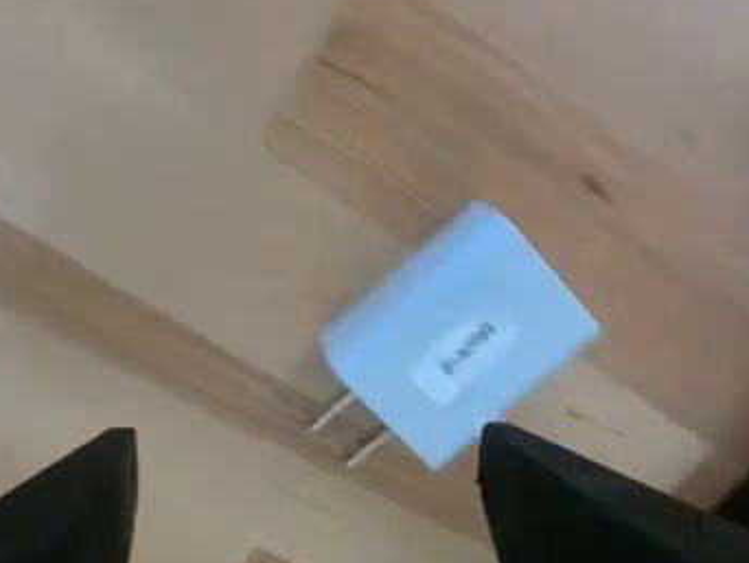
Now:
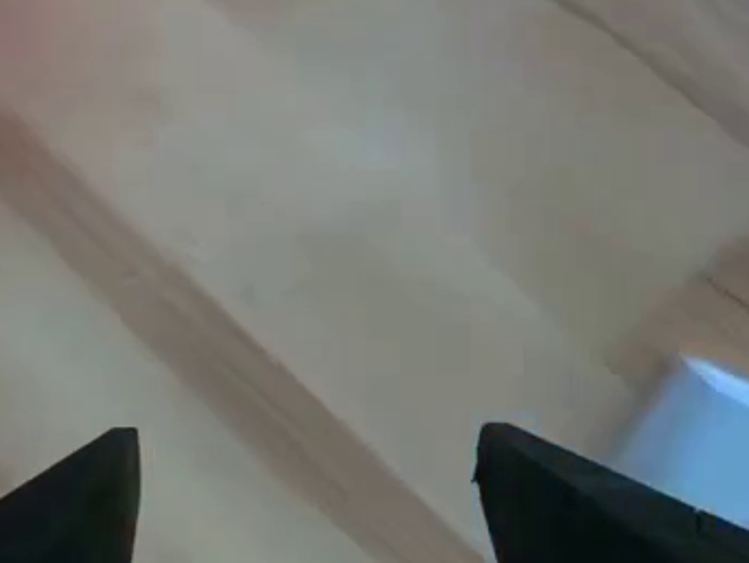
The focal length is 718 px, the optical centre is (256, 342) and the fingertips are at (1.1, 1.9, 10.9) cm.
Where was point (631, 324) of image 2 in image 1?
[269, 106]
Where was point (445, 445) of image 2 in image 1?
[160, 250]
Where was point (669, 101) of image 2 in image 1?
out of view
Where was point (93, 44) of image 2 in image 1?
out of view
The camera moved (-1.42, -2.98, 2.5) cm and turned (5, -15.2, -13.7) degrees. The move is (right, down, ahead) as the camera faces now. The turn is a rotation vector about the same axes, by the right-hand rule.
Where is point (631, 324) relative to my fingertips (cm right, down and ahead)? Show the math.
Same point in image 1: (269, 106)
Lens distortion: small
With the camera's turn undone = (269, 106) rotated by (-5, 15.2, 13.7) degrees = (511, 196)
Parallax in y = 196 - 324 = -128 px
Pixels from centre = 196 - 342 = -146 px
Depth = (focal length * move down - pixels from centre * move ahead) / parallax = (718 * (-2.98) - (-146) * 2.5) / (-128) = (-2139.64 - (-365)) / (-128) = -1774.64 / (-128) = 13.9 cm
Right of the camera = (x - centre x) * depth / focal length = (631 - 256) * 13.9 / 718 = 7.3 cm
Down from the camera = (y - centre y) * depth / focal length = (324 - 342) * 13.9 / 718 = -0.3 cm
From the fingertips = (right, down, depth) - fingertips = (7.3, -0.3, 13.9) - (1.1, 1.9, 10.9) = (6.2, -2.2, 3.0) cm
If I closed now, would that point be between the fingertips? no
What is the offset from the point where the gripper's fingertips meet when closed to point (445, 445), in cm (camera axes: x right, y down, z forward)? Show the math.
Same point in image 1: (160, 250)
Lens distortion: small
With the camera's turn undone = (160, 250) rotated by (-5, 15.2, 13.7) degrees = (367, 315)
Parallax in y = 315 - 445 = -130 px
Pixels from centre = 315 - 342 = -27 px
Depth = (focal length * move down - pixels from centre * move ahead) / parallax = (718 * (-2.98) - (-27) * 2.5) / (-130) = (-2139.64 - (-67.5)) / (-130) = -2072.14 / (-130) = 15.9 cm
Right of the camera = (x - centre x) * depth / focal length = (445 - 256) * 15.9 / 718 = 4.2 cm
Down from the camera = (y - centre y) * depth / focal length = (445 - 342) * 15.9 / 718 = 2.3 cm
From the fingertips = (right, down, depth) - fingertips = (4.2, 2.3, 15.9) - (1.1, 1.9, 10.9) = (3.1, 0.4, 5.0) cm
If I closed now, would that point be between the fingertips? no
